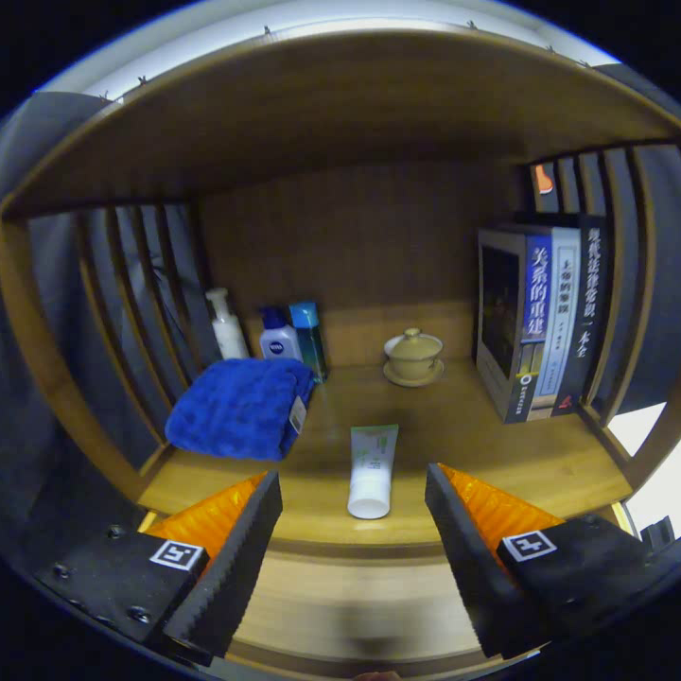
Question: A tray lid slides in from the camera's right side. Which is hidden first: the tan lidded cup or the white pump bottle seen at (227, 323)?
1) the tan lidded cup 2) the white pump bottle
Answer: 1

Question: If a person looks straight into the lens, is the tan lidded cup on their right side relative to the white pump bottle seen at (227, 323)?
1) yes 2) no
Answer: 2

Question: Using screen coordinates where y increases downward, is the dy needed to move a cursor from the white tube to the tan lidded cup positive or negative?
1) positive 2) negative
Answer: 2

